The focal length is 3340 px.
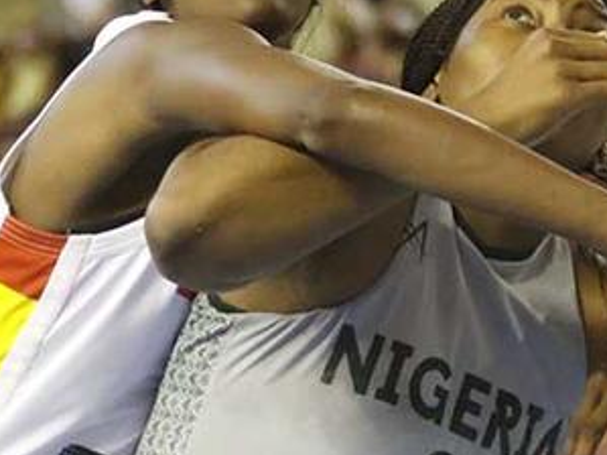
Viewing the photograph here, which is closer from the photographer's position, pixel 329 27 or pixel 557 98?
pixel 557 98

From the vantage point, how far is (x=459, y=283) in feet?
11.5

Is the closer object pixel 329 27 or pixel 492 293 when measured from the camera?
pixel 492 293

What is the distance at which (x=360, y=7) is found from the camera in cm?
1910

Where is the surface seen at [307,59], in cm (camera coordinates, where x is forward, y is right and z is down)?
(338, 0, -17)

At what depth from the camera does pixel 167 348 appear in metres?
4.17

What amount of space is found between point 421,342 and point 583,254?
289 millimetres

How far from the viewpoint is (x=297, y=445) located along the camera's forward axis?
3.46 m

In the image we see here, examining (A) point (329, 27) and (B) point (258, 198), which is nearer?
(B) point (258, 198)

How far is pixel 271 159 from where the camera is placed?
326 cm

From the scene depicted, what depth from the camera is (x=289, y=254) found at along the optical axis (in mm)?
3285

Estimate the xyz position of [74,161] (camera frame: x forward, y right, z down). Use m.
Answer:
(3.58, -0.24, -0.07)

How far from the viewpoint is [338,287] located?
135 inches

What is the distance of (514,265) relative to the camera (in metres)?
3.61

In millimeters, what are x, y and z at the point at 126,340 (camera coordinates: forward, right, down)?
(4158, -219, 140)

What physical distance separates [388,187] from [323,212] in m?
0.07

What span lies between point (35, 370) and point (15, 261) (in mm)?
149

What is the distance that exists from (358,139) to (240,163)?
13 centimetres

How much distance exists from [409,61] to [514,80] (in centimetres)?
35

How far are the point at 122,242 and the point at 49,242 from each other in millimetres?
96

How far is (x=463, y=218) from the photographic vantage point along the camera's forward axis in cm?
357
